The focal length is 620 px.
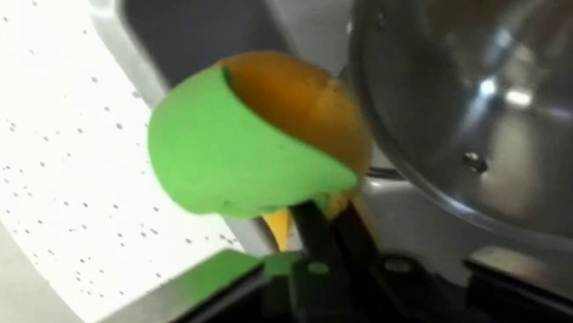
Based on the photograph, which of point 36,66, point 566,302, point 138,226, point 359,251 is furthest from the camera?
point 138,226

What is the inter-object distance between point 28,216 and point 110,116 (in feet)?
0.393

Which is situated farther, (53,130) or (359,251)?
(53,130)

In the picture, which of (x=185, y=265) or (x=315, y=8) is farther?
(x=185, y=265)

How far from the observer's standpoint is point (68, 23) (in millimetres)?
216

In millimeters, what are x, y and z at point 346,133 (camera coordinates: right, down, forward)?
(14, -6, 147)

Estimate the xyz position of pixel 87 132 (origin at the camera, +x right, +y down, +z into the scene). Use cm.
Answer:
(-8.4, -1.2, 25.5)

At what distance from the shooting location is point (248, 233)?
245 mm

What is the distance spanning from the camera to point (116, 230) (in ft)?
0.981

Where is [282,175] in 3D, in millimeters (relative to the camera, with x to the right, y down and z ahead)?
(-1, 3, 143)

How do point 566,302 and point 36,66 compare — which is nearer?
point 566,302

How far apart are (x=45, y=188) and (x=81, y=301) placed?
0.104 meters

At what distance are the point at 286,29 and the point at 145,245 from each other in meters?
0.123

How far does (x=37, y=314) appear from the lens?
6.656ft

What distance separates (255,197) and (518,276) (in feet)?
0.195

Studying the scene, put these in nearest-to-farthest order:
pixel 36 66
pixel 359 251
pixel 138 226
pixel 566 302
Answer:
pixel 566 302 → pixel 359 251 → pixel 36 66 → pixel 138 226

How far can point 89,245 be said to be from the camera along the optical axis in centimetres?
32.1

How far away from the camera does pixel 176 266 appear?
30.0cm

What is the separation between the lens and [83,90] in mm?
238

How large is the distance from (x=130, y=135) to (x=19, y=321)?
2.158m

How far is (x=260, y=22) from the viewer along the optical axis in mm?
251

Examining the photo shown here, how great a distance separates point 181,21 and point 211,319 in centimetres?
14.4

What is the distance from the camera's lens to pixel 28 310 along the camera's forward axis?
6.635ft
